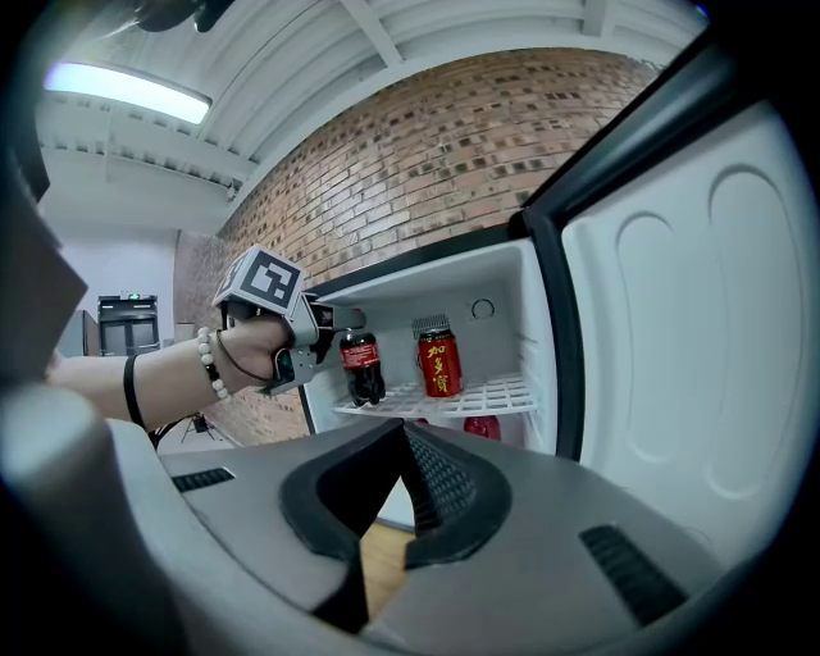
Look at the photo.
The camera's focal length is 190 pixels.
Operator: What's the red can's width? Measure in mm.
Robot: 64 mm
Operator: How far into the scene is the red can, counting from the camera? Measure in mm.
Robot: 297 mm
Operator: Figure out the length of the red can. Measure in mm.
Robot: 114 mm
